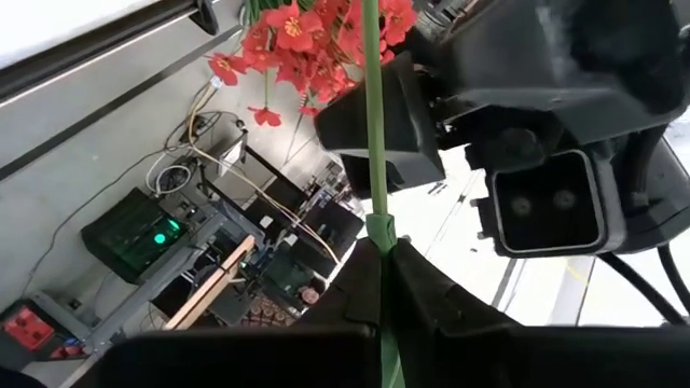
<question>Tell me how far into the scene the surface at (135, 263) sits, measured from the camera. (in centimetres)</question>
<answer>~230.9 cm.</answer>
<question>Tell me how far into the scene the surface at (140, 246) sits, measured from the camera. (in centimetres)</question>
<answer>~235.3 cm.</answer>
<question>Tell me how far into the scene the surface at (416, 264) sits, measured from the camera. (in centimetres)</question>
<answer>~8.4 cm.</answer>
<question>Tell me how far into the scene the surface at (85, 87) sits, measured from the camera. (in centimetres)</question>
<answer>~153.3 cm.</answer>
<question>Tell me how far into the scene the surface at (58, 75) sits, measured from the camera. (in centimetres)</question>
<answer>~41.0 cm.</answer>
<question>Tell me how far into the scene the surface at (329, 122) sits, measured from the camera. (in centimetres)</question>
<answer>~13.1 cm.</answer>
